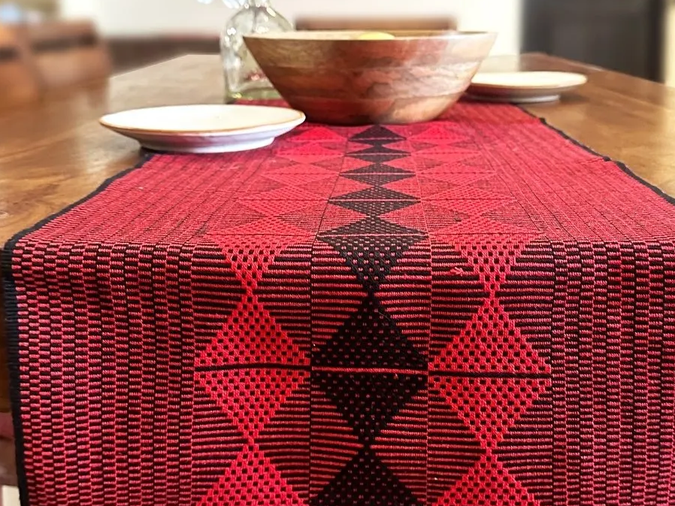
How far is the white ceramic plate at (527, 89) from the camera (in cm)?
122.8
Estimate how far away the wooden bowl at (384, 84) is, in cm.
95.6
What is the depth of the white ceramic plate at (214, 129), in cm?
85.4
